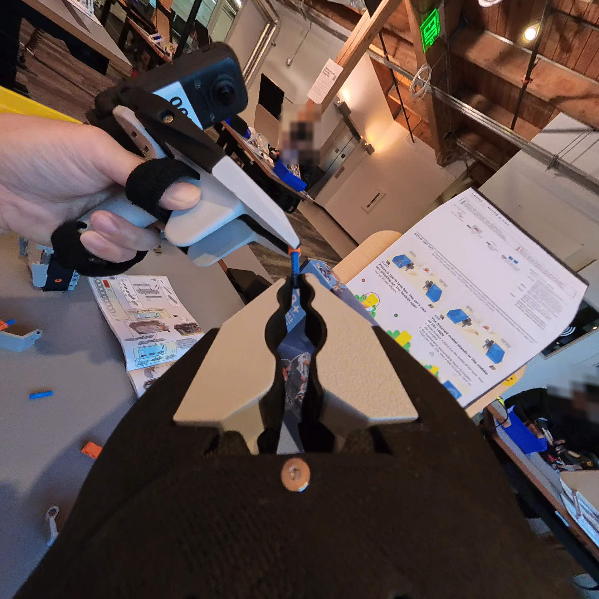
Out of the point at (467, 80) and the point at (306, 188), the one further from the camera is the point at (467, 80).
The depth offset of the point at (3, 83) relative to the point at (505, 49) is -2.01 m.
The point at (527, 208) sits 3.52 m from the camera.
